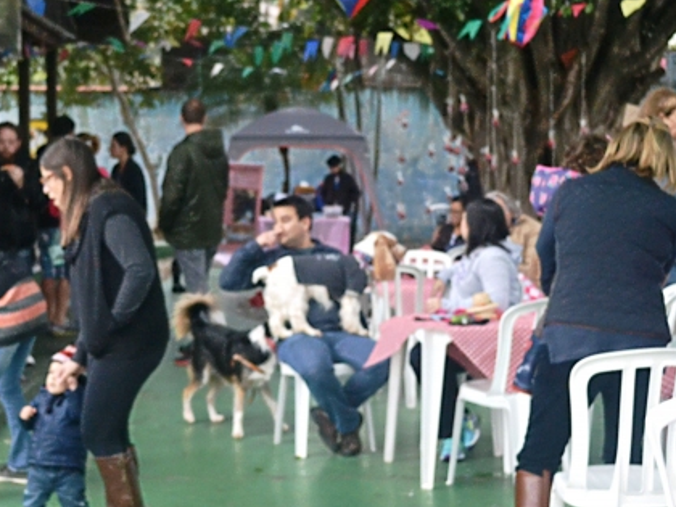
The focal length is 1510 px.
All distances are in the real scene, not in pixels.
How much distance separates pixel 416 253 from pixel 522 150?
5.68 meters

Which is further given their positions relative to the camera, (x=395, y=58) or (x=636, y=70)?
(x=395, y=58)

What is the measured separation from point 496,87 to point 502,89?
0.25ft

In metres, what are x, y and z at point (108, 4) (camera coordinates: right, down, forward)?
(-2.48, -2.70, 16.21)

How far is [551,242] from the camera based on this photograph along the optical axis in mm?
5162

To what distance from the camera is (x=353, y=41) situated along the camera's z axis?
22.9m

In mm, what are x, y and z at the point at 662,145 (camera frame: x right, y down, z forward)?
(1057, -353, 4988)

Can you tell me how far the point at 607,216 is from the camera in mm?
4874

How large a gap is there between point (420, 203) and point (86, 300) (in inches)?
880

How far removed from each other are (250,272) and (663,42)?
890 cm

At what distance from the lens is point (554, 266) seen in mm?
5207

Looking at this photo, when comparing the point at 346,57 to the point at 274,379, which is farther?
the point at 346,57

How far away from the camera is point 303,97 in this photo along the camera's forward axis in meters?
29.2

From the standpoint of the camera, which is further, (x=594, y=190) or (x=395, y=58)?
(x=395, y=58)

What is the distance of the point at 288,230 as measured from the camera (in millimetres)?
7949

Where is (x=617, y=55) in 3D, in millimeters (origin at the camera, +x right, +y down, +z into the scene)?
(2844, -2020, 15540)

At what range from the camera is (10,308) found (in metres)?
6.54

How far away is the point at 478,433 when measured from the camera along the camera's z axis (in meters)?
8.43

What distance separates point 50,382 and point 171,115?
24.7 meters

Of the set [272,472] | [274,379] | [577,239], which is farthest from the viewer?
[274,379]

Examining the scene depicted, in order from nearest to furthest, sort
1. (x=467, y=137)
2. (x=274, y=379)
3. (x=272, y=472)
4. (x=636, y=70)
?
1. (x=272, y=472)
2. (x=274, y=379)
3. (x=636, y=70)
4. (x=467, y=137)

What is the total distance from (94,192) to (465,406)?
3.16 metres

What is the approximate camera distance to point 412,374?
8921 mm
